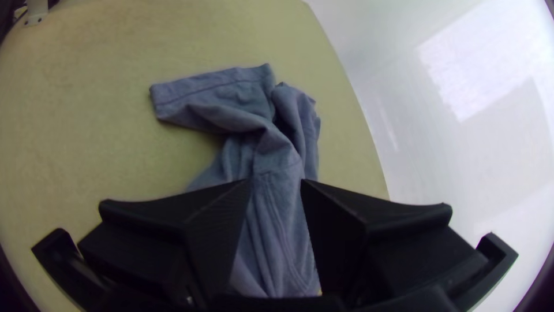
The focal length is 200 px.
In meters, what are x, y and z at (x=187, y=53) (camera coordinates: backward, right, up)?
(-0.222, -0.115, 0.102)

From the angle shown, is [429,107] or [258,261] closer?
[258,261]

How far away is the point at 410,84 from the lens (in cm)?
43.6

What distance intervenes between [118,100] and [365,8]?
2.312 feet

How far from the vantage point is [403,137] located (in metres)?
0.46

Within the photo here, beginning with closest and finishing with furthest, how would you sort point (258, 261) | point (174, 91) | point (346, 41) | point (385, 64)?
point (258, 261) → point (174, 91) → point (385, 64) → point (346, 41)

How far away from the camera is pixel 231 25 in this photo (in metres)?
0.29

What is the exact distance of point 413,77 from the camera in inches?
16.83

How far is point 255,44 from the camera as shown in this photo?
0.31 metres

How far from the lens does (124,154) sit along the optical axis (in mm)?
140

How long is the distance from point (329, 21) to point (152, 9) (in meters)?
0.63

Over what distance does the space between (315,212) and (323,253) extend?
20 millimetres

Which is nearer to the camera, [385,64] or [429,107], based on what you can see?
[429,107]

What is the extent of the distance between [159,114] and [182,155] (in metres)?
0.05

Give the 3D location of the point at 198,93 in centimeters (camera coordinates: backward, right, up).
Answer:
(-20.8, -8.9, 4.4)

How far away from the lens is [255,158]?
0.17 meters

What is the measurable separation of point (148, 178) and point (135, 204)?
12.6 centimetres

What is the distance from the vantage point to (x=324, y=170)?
28.1 cm

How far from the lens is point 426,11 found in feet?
1.19

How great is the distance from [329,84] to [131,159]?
1.209 feet

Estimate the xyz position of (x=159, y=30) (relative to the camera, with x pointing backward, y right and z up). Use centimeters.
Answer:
(-20.7, -16.0, 13.8)

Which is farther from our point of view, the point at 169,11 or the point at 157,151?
the point at 169,11

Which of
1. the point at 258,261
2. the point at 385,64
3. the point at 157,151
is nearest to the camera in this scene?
the point at 258,261
